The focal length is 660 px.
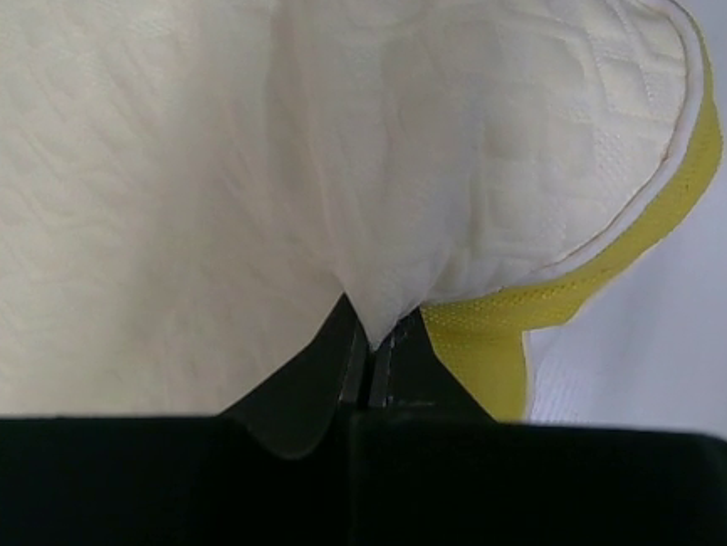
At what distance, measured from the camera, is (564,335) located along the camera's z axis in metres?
0.34

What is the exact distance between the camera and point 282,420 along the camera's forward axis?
8.0cm

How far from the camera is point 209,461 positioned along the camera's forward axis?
3.8 cm

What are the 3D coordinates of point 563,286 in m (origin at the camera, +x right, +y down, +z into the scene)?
(0.042, 0.003, 0.137)

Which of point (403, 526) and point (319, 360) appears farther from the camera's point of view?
point (319, 360)

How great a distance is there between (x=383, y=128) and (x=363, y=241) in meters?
0.03

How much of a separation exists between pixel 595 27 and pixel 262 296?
0.582ft

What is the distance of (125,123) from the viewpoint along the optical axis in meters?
0.28

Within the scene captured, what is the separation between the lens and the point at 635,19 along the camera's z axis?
128 millimetres

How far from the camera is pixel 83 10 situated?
10.92 inches

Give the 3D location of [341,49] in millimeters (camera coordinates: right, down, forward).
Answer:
(-5, -49, 144)

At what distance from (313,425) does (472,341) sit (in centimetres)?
8.1

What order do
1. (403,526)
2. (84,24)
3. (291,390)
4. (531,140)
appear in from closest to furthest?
(403,526)
(291,390)
(531,140)
(84,24)

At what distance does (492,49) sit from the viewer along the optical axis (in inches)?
5.06

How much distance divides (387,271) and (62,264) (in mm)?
215

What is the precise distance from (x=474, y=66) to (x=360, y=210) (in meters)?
0.04

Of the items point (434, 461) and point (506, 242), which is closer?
point (434, 461)

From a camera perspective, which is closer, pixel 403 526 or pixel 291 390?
pixel 403 526

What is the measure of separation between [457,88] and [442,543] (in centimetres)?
11.2

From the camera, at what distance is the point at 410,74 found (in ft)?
0.45

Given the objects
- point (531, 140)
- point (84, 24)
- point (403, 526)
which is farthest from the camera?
point (84, 24)

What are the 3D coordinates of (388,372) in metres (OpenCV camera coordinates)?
(0.004, 0.015, 0.099)

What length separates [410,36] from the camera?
0.14 meters
